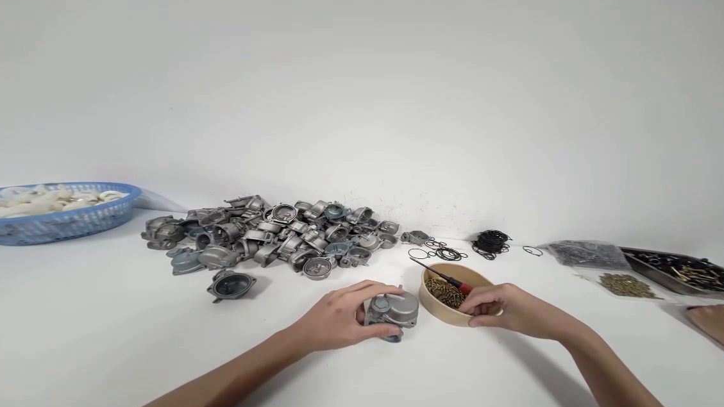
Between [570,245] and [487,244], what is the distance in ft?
0.933

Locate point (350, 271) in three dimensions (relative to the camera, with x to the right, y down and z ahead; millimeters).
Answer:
(-24, 199, 432)

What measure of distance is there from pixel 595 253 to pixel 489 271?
1.155ft

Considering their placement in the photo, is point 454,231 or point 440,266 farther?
point 454,231

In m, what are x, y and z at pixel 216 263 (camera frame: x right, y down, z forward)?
(-0.279, 0.155, 0.395)

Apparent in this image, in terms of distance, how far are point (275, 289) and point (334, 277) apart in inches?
4.42

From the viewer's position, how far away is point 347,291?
277mm

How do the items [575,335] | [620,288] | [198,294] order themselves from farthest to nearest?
[620,288]
[198,294]
[575,335]

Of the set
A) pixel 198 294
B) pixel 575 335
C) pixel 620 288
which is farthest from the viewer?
pixel 620 288

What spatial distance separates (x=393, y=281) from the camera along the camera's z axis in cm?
42.0

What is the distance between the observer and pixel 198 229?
517 millimetres

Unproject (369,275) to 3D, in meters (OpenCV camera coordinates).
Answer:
(0.018, 0.211, 0.431)

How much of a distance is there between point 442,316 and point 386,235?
11.01 inches

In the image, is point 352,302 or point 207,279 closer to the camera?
point 352,302

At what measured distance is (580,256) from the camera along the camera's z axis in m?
0.533

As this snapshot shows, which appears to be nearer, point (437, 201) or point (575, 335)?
point (575, 335)

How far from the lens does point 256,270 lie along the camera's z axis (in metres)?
0.422

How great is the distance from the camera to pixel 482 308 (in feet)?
1.028

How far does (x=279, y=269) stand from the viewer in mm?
429

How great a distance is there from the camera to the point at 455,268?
16.29 inches

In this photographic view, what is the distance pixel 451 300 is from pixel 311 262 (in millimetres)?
300

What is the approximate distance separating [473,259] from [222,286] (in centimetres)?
58.3

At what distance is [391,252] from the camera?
52.0 cm
